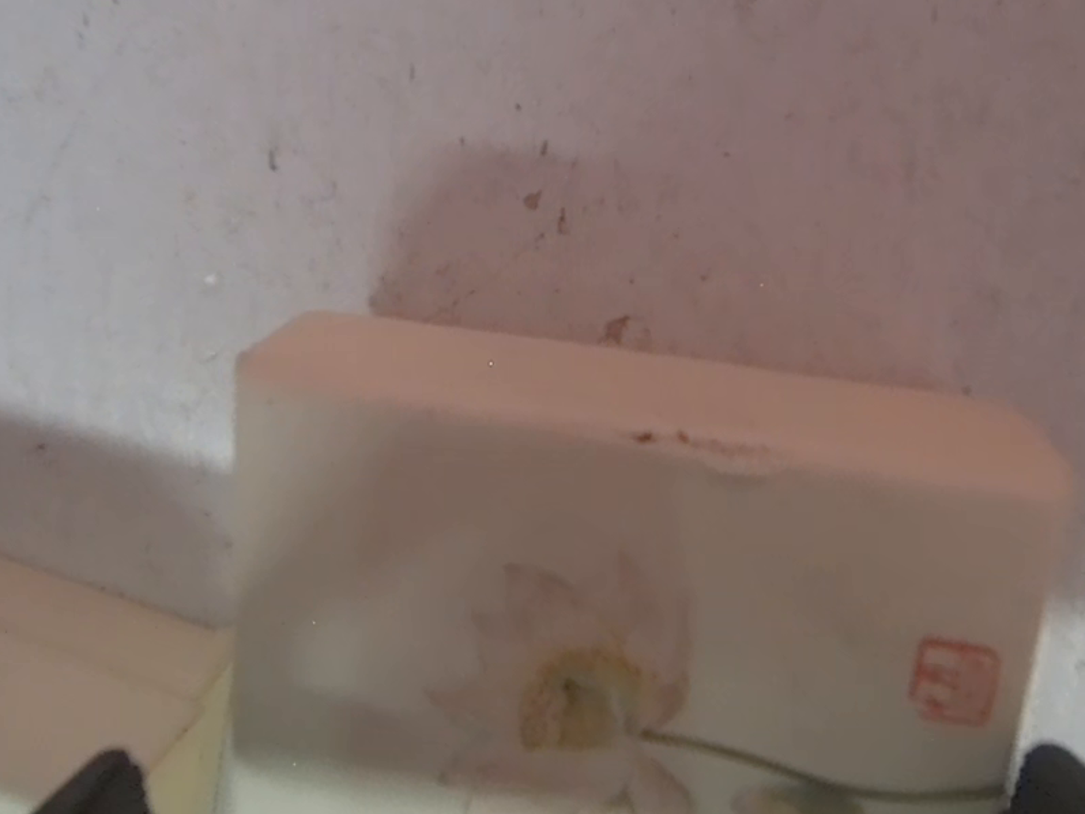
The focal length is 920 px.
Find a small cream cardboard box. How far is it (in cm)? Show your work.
Location: (577, 801)
Endpoints: (239, 690), (1000, 787)
Apparent size = sqrt((1000 - 239)^2 + (787 - 690)^2) = 767 px
Physical size: about 8.0 cm
Depth = focal length * physical size / apparent size = 920 * 8.0 / 767 = 9.6 cm
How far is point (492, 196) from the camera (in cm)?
12.9
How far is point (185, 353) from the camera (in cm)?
14.0
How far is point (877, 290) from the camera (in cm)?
12.6
